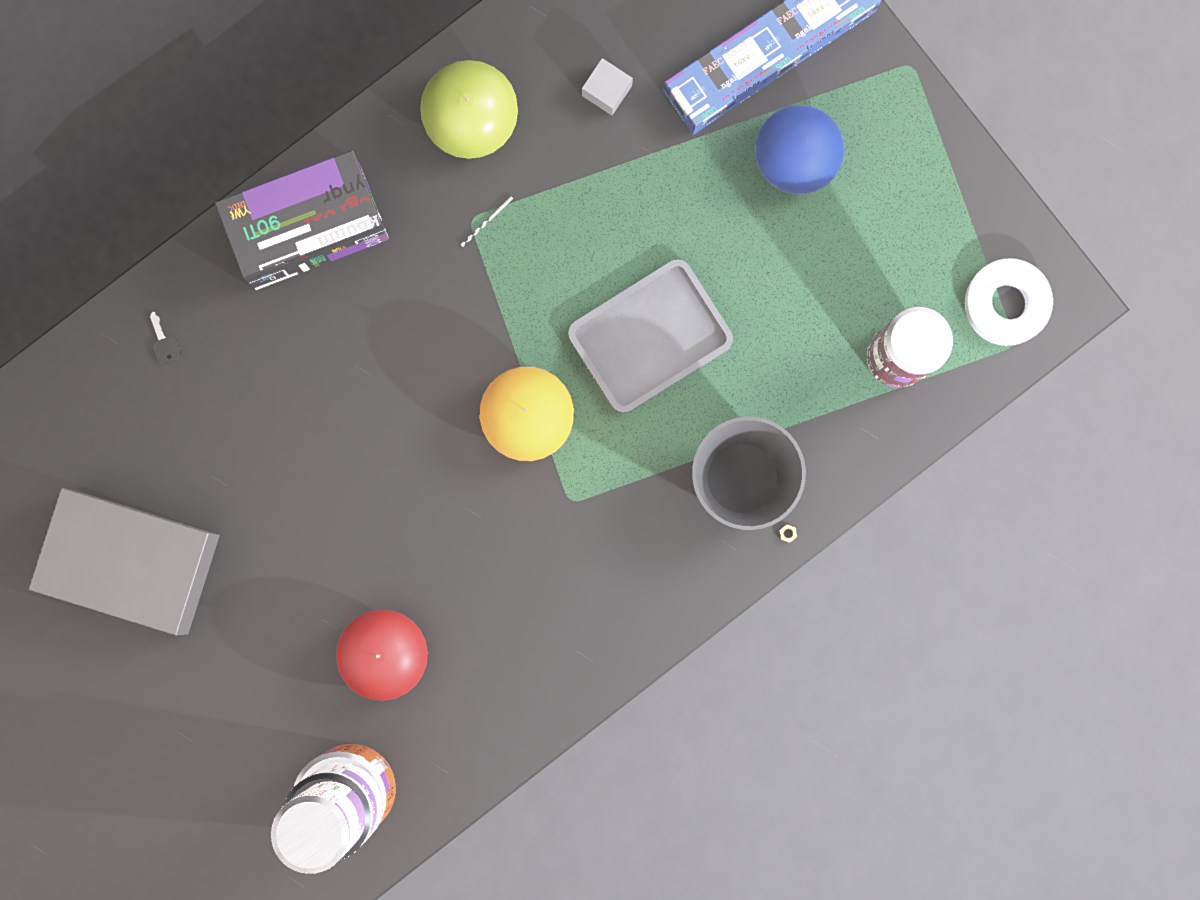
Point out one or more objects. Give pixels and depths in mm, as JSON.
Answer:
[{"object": "can", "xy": [909, 347], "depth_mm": 1897}]

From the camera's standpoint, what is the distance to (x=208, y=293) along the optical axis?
203.0 centimetres

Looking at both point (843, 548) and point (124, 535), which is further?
point (843, 548)

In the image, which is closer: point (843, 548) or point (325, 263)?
point (325, 263)

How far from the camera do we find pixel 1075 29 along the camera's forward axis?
2721mm

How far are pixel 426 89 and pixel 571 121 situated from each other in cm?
13.2

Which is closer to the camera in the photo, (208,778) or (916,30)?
(208,778)

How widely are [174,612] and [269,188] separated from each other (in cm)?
35.2

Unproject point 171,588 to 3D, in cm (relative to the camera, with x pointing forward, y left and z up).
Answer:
(195.3, 34.7, -11.2)

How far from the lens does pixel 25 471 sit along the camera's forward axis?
202.0cm

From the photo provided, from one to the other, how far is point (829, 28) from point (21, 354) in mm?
730

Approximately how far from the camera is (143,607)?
195.2 centimetres

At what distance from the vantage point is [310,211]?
195.2 centimetres

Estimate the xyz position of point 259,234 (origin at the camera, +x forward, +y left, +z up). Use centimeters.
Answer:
(195.0, 27.6, 17.4)

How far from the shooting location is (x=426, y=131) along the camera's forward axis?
1997 millimetres

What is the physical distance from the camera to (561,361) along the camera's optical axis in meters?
2.028

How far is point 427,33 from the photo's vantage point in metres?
2.595

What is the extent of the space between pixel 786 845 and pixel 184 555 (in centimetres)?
95.9
